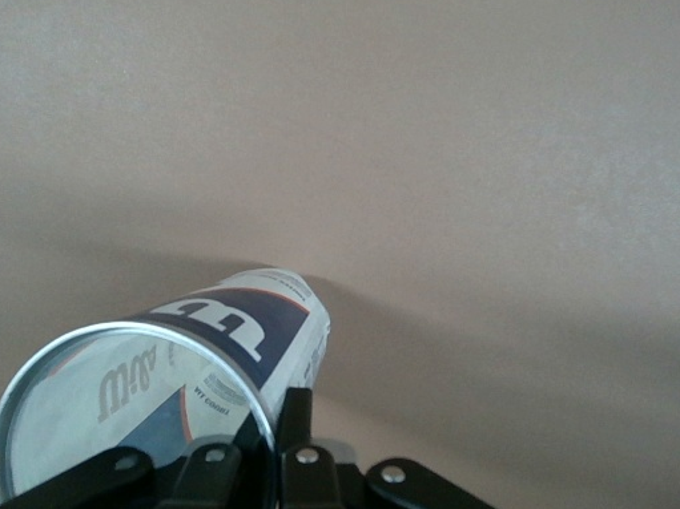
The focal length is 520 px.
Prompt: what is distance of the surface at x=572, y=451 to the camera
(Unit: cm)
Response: 35.0 cm

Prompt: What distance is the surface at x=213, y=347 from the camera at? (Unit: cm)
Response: 13.8 cm

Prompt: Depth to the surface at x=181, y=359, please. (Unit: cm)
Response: 21.6 cm

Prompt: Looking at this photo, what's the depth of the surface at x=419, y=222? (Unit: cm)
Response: 33.5 cm

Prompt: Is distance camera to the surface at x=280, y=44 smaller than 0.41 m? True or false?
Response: true

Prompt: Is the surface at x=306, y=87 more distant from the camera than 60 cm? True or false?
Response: false

